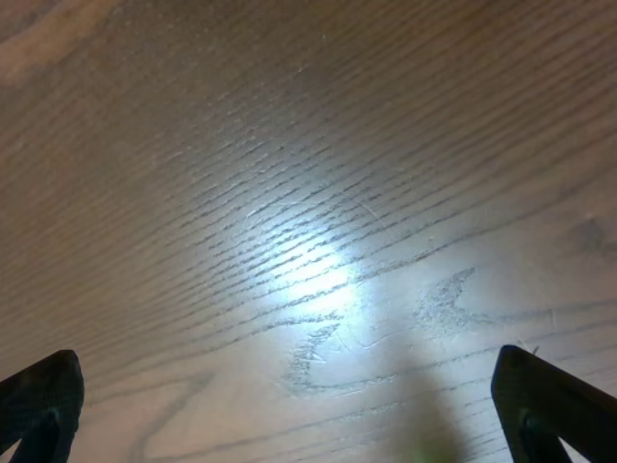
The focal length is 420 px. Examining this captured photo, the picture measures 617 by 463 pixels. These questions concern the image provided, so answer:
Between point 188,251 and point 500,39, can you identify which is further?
point 188,251

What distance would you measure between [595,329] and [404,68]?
17.2 cm

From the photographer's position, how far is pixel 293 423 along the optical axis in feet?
0.877

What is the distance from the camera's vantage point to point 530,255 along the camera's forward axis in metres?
0.211

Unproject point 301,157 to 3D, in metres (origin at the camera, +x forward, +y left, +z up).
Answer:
(0.192, 0.004, 0.034)

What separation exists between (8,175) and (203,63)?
0.387 ft

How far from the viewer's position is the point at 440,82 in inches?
6.98

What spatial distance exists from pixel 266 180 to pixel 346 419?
16.3 centimetres

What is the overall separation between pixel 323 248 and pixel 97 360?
161 mm

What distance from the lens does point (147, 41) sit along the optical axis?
0.567 ft

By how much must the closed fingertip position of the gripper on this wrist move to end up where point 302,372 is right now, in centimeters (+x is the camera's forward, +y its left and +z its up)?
(15.3, -0.2, -4.9)

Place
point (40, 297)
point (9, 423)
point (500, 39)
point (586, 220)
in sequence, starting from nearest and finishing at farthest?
1. point (9, 423)
2. point (500, 39)
3. point (586, 220)
4. point (40, 297)

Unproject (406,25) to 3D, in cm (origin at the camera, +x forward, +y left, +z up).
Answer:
(16.8, -3.9, 8.3)

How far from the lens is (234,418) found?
26.7 centimetres

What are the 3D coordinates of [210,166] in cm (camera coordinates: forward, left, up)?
(19.6, 4.7, 3.1)

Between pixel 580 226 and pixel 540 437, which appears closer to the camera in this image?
pixel 540 437

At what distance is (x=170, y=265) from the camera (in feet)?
0.720

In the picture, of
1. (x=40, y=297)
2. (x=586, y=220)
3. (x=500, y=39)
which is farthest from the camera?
(x=40, y=297)

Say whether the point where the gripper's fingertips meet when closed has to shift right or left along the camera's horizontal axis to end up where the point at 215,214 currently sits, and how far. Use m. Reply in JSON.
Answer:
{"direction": "left", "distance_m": 0.041}

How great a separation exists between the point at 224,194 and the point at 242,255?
0.112 feet

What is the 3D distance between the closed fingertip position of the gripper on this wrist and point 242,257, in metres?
0.126

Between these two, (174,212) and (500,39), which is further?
(174,212)

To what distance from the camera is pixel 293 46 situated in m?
0.173

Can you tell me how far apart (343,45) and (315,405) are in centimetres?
20.5

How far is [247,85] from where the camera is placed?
0.180m

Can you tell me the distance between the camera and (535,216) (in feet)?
0.662

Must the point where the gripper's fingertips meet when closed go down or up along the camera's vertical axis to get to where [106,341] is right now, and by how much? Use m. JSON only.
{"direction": "down", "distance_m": 0.032}
